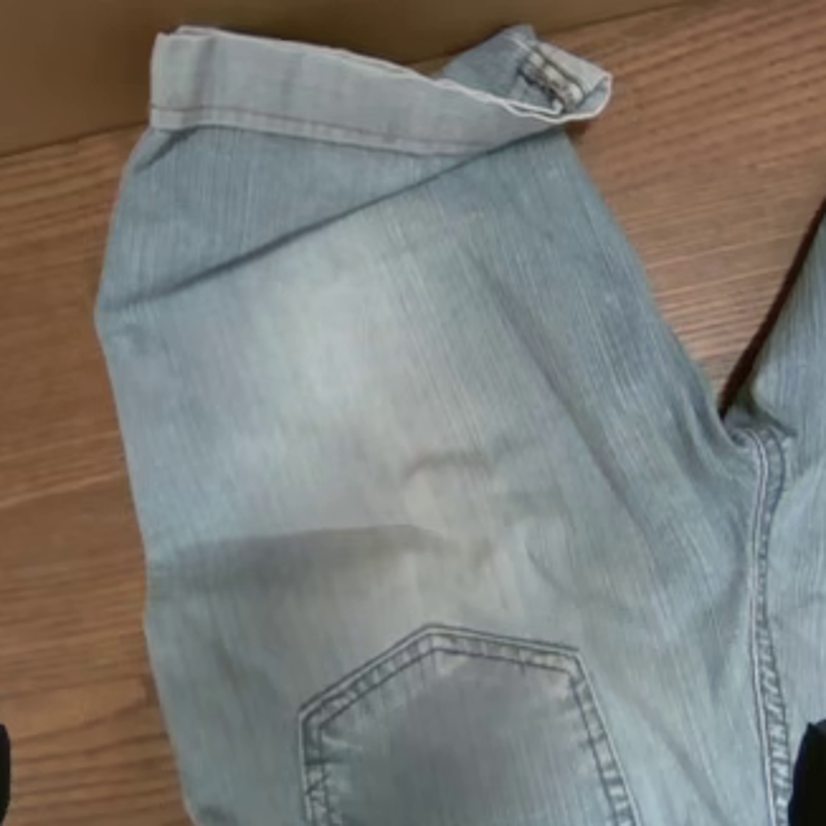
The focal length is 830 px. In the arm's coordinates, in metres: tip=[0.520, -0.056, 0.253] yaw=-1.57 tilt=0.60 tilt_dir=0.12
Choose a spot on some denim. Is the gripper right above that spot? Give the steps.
Denim: at (530, 581)
Spot straight below the gripper: (451, 625)
Offset right in the picture ≈ 0.033 m
Offset up in the picture ≈ 0.019 m
Picture right, in the arm's axes = (cos(yaw), sin(yaw)) = (cos(-1.57), sin(-1.57)) = (0.001, -1.000)
Picture up, in the arm's axes = (-sin(yaw), cos(yaw)) = (1.000, 0.001)
Move = offset right × picture right + offset up × picture up = 0.033 × (0.001, -1.000) + 0.019 × (1.000, 0.001) = (0.019, -0.033) m
Goal = tip + move = (0.520, -0.056) + (0.019, -0.033) = (0.539, -0.089) m
Length of the move = √(0.019² + (-0.033)²) = 0.038 m
Lined up (within 0.02 m)? 0.038 ≥ 0.02, so no
